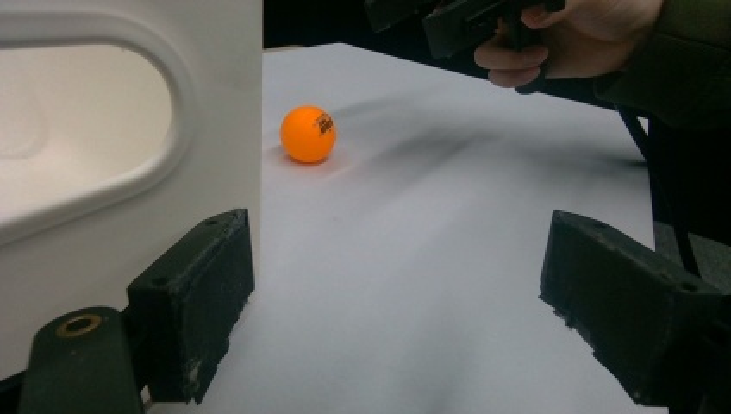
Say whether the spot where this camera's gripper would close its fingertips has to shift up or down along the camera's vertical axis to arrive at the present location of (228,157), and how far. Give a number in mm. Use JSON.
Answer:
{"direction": "up", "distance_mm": 22}

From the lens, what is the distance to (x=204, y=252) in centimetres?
6.5

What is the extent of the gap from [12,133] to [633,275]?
30.5cm

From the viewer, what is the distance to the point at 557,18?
0.759 ft

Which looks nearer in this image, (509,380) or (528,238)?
(509,380)

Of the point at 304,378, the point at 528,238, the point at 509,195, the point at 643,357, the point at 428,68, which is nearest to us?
the point at 643,357

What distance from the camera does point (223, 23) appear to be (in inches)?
3.76

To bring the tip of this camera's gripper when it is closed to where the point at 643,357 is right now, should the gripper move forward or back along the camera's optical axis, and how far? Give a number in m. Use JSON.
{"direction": "back", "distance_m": 0.043}

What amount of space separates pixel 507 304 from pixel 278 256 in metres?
0.118

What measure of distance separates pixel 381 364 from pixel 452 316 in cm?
4.4

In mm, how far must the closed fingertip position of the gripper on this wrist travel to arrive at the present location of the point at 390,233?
108

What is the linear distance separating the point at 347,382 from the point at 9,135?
0.796 feet

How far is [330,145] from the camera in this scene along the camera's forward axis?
27.1 cm

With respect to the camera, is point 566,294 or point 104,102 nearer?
point 566,294

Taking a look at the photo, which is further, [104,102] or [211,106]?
[104,102]

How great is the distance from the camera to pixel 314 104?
38.5cm

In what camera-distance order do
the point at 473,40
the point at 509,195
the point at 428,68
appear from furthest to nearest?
the point at 428,68 > the point at 509,195 > the point at 473,40

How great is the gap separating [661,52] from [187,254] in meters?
0.334

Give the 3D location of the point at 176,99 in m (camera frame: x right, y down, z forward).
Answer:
(-0.046, -0.026, 0.091)

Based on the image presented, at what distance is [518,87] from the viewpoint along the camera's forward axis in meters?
0.295

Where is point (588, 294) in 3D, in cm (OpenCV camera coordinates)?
(5.0, 2.0, 8.4)

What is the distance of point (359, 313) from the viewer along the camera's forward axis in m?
0.169

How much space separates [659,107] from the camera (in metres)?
0.286

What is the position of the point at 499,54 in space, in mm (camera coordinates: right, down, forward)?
(97, -111, 271)

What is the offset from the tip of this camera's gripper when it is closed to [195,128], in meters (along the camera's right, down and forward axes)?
(-0.055, -0.028, -0.015)

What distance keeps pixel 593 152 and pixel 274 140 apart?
30.9 centimetres

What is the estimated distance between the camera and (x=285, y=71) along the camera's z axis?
1.531 feet
